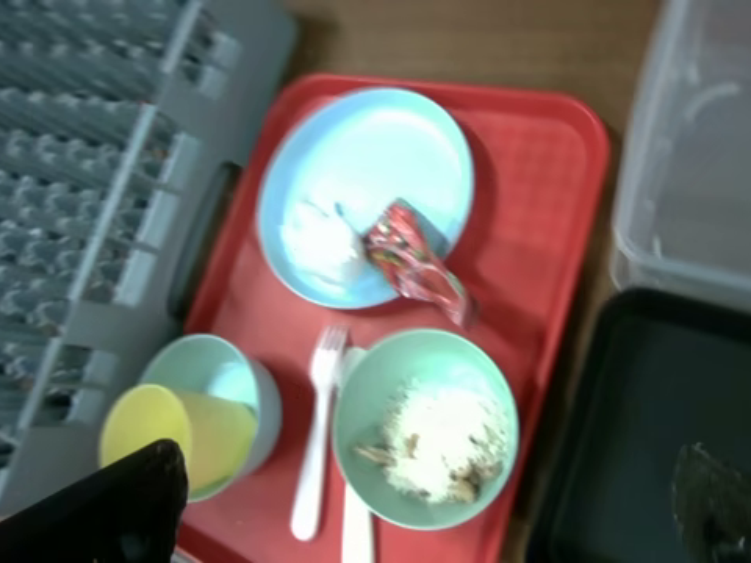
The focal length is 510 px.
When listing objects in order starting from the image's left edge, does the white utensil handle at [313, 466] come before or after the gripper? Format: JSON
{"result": "before"}
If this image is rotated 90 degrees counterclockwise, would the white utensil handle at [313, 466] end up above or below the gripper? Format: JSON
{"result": "below"}
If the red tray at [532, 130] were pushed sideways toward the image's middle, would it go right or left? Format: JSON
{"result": "left"}
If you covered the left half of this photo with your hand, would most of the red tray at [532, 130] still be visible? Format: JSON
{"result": "yes"}
